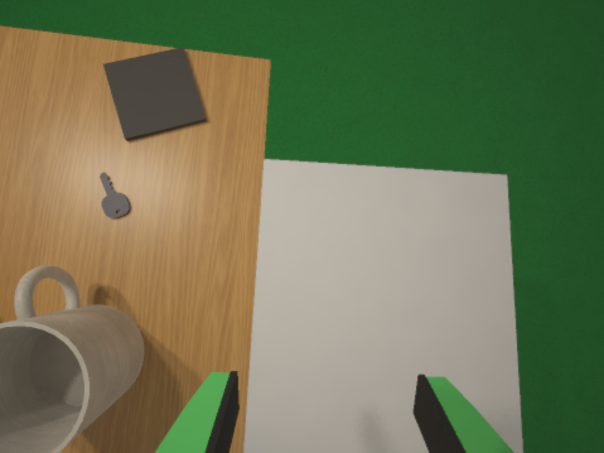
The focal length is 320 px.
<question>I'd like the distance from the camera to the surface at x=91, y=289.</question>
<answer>Close to 11.6 inches.</answer>
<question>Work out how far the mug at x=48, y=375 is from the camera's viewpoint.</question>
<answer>The mug at x=48, y=375 sits about 10.9 inches away.</answer>
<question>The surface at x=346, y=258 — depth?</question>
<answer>It's roughly 13.0 inches from the lens.</answer>
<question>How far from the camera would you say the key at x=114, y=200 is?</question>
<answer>Roughly 12.0 inches from the viewpoint.</answer>
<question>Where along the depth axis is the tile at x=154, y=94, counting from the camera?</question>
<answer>Looks like 12.6 inches.</answer>
